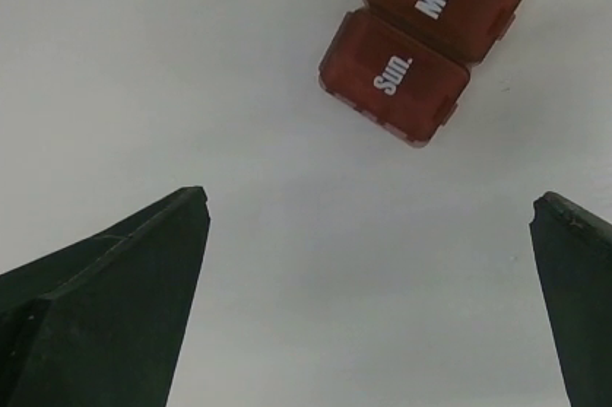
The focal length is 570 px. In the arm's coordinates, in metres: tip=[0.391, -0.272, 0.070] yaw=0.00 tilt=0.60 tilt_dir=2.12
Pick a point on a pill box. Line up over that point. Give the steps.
Pill box: pixel (381, 72)
Where the gripper would land: (417, 141)
Error right in the picture ≈ -0.005 m
Error up in the picture ≈ 0.029 m
Picture right, in the arm's axes = (cos(yaw), sin(yaw)) = (cos(0.00), sin(0.00)) = (1.000, 0.000)
Picture up, in the arm's axes = (-sin(yaw), cos(yaw)) = (0.000, 1.000)
Move = error right × picture right + error up × picture up = -0.005 × (1.000, 0.000) + 0.029 × (0.000, 1.000) = (-0.005, 0.029) m
New position = tip + move = (0.391, -0.272) + (-0.005, 0.029) = (0.386, -0.243) m
Length of the move = √((-0.005)² + 0.029²) = 0.029 m
Already lined up (within 0.02 m)? 0.029 ≥ 0.02, so no
